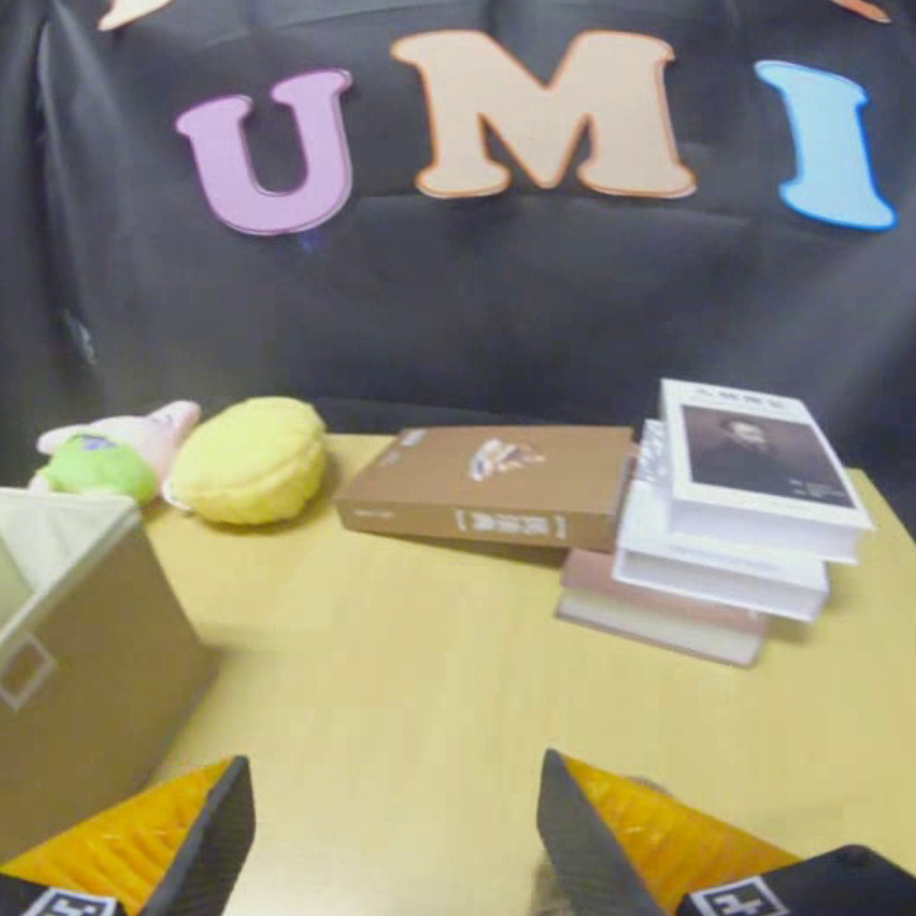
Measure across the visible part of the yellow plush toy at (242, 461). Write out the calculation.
Real span ~ 15.7 cm
Edge pixels: (174, 461), (325, 461)
Span in pixels = 325 - 174 = 151 px
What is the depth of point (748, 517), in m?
0.38
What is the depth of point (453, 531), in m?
0.52
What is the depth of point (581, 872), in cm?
10.1
